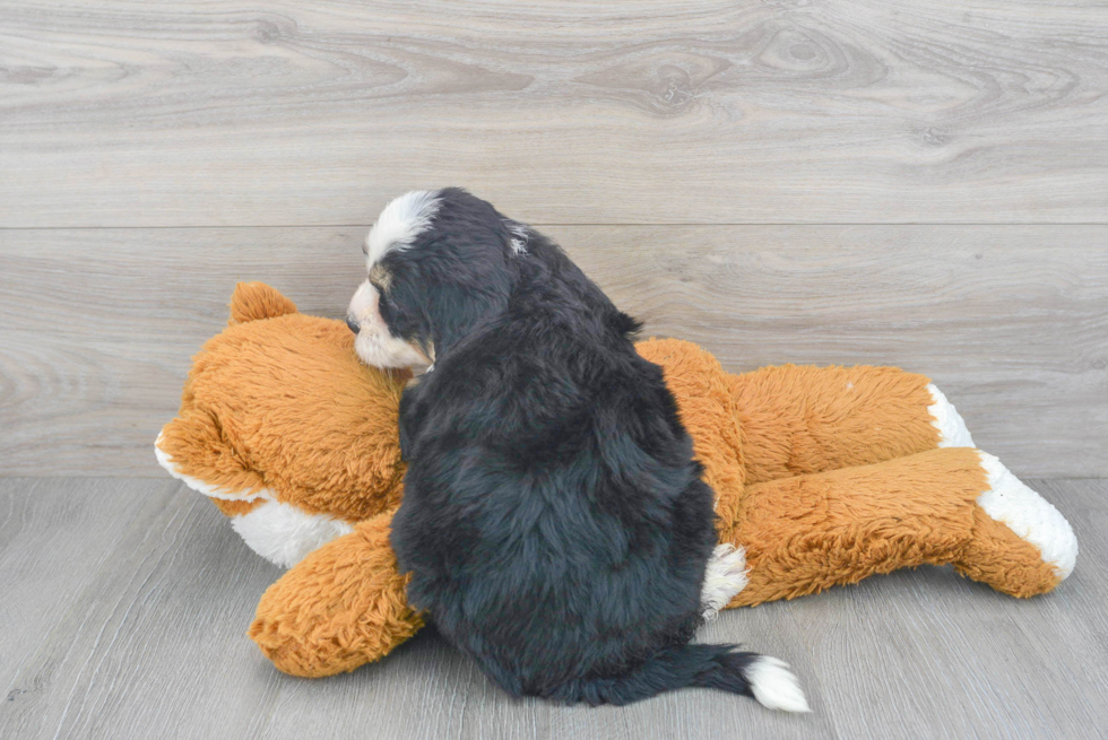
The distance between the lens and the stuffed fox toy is 0.970 metres.
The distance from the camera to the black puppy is 0.787 metres.
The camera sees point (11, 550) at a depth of 1.040 metres.
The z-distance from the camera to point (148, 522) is 1.078 metres.
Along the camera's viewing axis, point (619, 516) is 0.797 metres out.
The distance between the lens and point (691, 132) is 1.001 metres.
